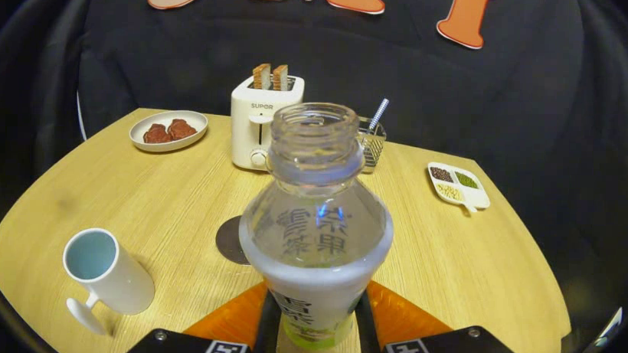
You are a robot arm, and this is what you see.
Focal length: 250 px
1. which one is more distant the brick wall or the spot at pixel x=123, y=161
No brick wall in view.
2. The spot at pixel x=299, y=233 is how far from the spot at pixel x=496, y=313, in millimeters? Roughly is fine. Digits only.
377
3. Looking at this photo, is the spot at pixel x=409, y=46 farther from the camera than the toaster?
Yes.
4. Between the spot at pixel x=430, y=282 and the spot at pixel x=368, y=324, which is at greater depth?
spot at pixel x=430, y=282
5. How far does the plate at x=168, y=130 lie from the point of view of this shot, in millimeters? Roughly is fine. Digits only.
540
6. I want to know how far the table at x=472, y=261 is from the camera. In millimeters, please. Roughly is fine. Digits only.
332
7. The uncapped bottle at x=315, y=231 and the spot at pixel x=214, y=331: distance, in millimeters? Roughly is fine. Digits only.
70
